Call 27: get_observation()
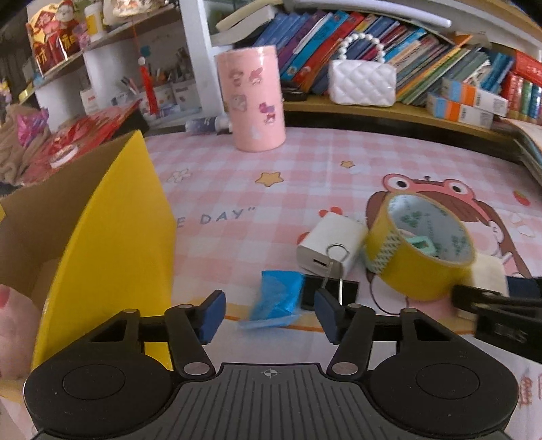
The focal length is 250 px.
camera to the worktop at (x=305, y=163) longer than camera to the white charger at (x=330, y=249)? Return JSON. {"answer": true}
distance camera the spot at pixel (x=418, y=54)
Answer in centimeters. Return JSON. {"answer_cm": 33.8}
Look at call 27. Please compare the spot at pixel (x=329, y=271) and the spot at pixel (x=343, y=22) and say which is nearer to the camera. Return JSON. {"answer": "spot at pixel (x=329, y=271)"}
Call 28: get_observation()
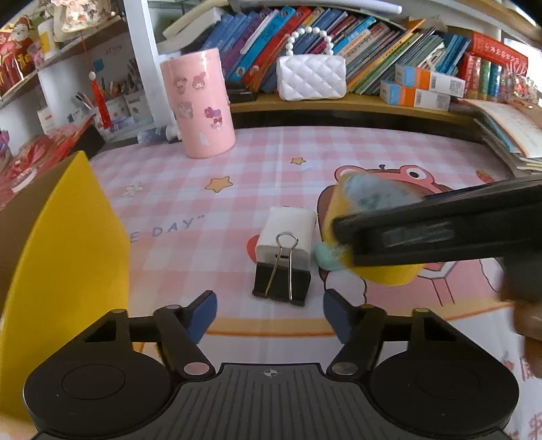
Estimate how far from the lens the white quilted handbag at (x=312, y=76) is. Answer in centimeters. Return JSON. {"answer_cm": 37.8}
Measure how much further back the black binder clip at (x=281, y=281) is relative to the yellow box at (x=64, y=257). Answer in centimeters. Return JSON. {"answer_cm": 6.9}
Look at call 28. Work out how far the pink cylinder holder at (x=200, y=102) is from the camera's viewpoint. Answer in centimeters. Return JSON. {"answer_cm": 30.7}
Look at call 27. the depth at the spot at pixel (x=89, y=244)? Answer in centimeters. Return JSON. {"answer_cm": 10.3}
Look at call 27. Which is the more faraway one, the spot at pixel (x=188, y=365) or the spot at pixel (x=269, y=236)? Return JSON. {"answer": "spot at pixel (x=269, y=236)"}
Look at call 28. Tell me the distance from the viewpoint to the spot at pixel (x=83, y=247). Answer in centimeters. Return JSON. {"answer_cm": 14.8}
